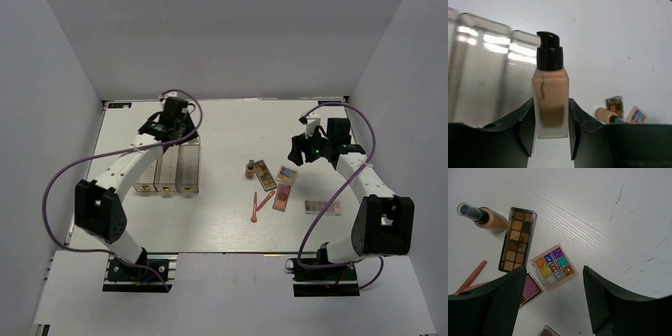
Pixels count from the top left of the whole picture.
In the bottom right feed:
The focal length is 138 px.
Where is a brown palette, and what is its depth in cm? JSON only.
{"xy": [518, 239], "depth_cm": 27.2}
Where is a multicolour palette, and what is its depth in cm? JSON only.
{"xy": [556, 261], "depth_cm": 26.5}
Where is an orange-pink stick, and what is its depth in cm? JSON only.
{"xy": [472, 276], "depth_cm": 28.3}
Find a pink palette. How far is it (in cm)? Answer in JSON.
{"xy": [531, 288], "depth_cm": 27.0}
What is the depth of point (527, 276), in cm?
26.8
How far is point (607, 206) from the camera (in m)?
0.260
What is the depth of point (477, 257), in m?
0.286
